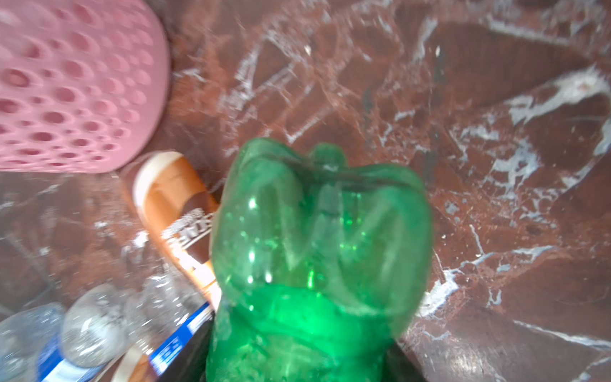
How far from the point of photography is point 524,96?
0.580 feet

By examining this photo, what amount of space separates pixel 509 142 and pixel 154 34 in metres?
0.32

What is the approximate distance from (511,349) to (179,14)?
0.40 metres

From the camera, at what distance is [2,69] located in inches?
5.12

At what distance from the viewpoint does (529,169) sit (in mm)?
174

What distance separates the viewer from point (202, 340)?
7.7 centimetres

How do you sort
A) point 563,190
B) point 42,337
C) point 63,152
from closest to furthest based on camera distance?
point 563,190, point 63,152, point 42,337

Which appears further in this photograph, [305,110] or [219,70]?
[219,70]

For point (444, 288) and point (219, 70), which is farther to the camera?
point (219, 70)

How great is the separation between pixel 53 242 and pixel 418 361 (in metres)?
0.43

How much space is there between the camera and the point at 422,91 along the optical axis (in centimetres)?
19.2

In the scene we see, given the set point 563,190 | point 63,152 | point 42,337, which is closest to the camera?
point 563,190

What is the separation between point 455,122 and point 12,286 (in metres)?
0.57

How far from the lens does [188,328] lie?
0.19 m

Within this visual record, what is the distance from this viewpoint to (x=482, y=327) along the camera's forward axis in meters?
0.17

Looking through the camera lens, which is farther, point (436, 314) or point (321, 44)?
point (321, 44)

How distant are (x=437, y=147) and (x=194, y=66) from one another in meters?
0.24

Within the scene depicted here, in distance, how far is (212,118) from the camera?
23.9 cm

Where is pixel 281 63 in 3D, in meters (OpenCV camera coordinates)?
(-0.023, -0.110, 0.223)

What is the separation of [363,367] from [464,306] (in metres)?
0.15

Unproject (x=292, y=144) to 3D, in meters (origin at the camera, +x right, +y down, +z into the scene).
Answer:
(-0.012, -0.038, 0.216)

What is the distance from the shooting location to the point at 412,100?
0.19 m

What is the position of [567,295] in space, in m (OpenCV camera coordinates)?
(0.164, 0.062, 0.166)
